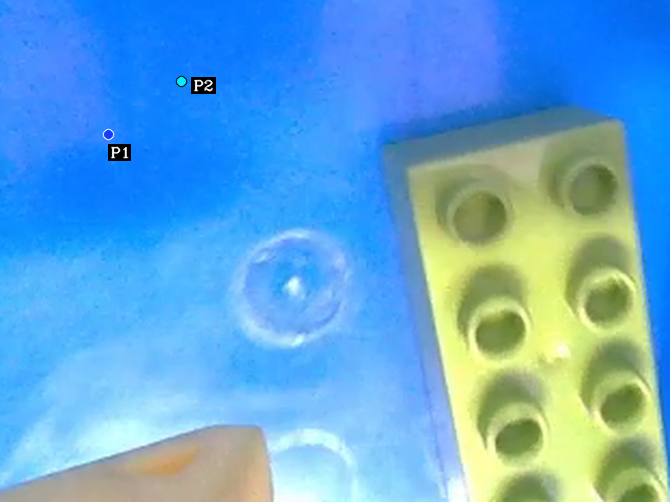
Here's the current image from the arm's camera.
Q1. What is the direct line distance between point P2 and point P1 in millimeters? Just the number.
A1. 12

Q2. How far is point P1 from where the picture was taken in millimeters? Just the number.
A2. 122

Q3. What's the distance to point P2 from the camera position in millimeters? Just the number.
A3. 121

